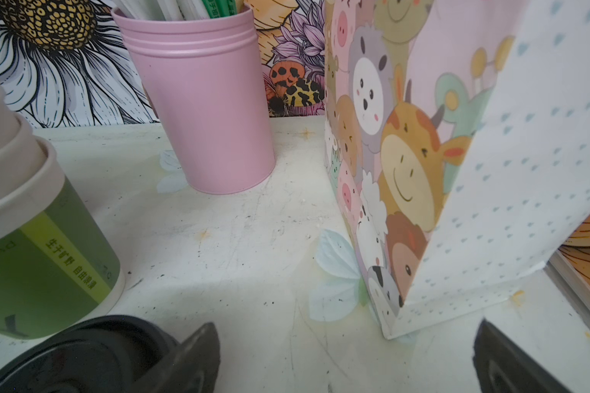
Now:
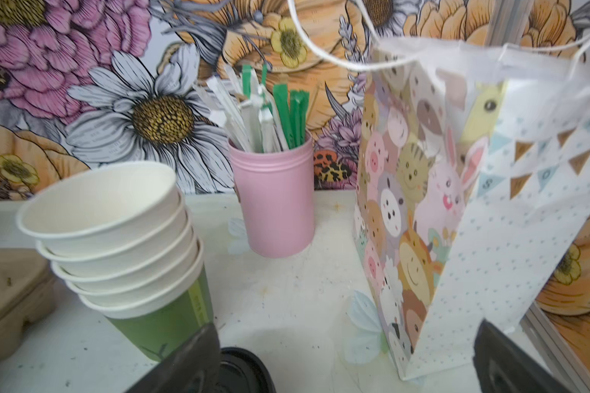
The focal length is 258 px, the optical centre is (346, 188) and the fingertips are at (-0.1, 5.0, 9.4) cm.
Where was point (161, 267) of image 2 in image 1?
out of view
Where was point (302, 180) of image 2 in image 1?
[243, 78]
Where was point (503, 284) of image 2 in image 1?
[552, 193]
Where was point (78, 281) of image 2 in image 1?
out of view
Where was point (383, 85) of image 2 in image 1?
out of view
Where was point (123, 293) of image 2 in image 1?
out of view
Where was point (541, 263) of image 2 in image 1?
out of view
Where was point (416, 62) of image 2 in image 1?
out of view
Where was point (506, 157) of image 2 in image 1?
out of view
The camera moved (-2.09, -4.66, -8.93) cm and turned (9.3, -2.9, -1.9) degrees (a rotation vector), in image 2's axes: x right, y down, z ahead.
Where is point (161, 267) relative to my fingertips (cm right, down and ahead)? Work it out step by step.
In image 1: out of view, so can't triangulate
Estimated depth ≈ 19.5 cm
Right of the camera ≈ -14.1 cm
Down from the camera ≈ 5.5 cm
Offset = (right, down, depth) - fingertips = (-14.1, 5.5, 19.5) - (-0.1, 5.0, 9.4) = (-14.0, 0.5, 10.1) cm
Between the fingers? no
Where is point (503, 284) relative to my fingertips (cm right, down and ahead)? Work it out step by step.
In image 1: (552, 193)
Lens distortion: small
Corrected for the turn = (552, 193) rotated by (-9.3, 2.9, 1.9) degrees = (578, 244)
Disparity in x = 578 - 503 = 75 px
Pixels from centre = 578 - 346 = 232 px
Depth = (focal length · move right - pixels from centre · move ahead) / disparity = (258 · (-2.09) - 232 · (-8.93)) / 75 = (-539.22 - (-2071.76)) / 75 = 1532.54 / 75 = 20.4 cm
Right of the camera ≈ 12.4 cm
Down from the camera ≈ 7.1 cm
Offset = (right, down, depth) - fingertips = (12.4, 7.1, 20.4) - (-0.1, 5.0, 9.4) = (12.5, 2.1, 11.0) cm
Between the fingers? no
